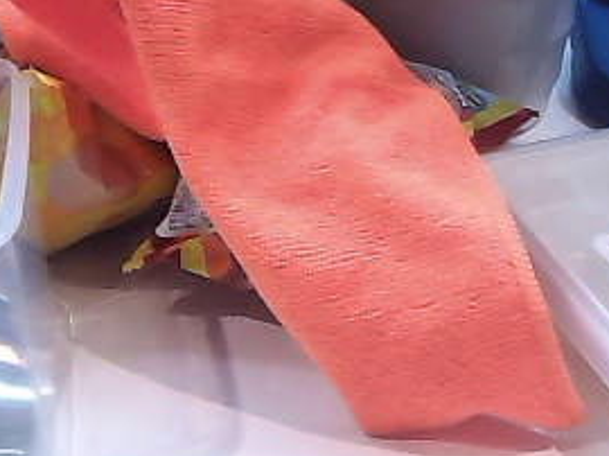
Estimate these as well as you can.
What depth would a depth sensor at the camera report for point (576, 278)? Report lengths in metres. No need to be exact. -> Approximately 0.35 m.
please estimate depth for point (195, 251)
Report lengths in metres. No need to be exact. -> It's about 0.38 m away.
Estimate the distance from the camera to point (337, 7). Report lengths in metres. No need to be exact. -> Approximately 0.36 m.
